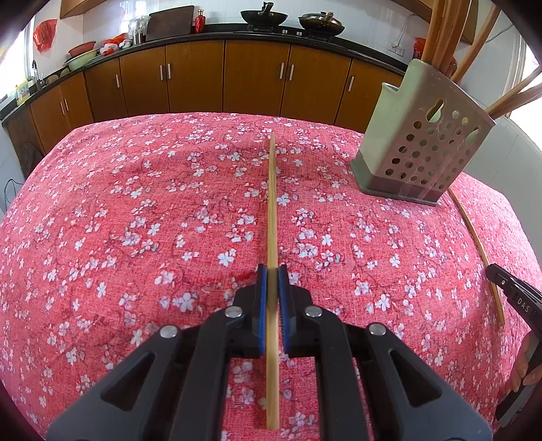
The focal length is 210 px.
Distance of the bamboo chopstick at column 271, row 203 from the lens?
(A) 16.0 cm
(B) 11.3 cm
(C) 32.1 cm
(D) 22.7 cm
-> (A) 16.0 cm
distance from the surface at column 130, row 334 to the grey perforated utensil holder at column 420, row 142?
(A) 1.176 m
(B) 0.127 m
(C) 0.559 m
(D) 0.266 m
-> (D) 0.266 m
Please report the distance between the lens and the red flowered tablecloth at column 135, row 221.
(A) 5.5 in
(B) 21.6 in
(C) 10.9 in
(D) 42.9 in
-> (A) 5.5 in
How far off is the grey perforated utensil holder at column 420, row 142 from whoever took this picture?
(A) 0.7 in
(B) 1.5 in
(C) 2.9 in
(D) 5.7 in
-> (D) 5.7 in
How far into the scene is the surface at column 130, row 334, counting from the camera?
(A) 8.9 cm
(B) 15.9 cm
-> (A) 8.9 cm
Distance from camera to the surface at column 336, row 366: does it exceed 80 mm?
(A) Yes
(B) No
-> (B) No
